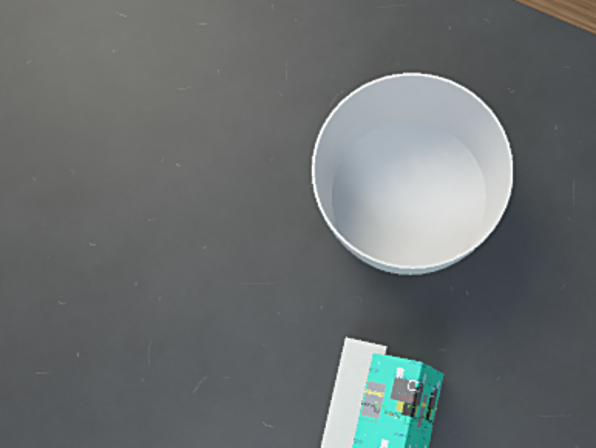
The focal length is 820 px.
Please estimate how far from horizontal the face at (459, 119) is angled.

Approx. 82 degrees.

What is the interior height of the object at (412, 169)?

Approx. 9.2 cm.

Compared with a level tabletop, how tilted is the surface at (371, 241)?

Approx. 0 degrees.

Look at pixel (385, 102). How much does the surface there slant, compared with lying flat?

Approx. 83 degrees.

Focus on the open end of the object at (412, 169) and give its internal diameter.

Approx. 17.4 cm.

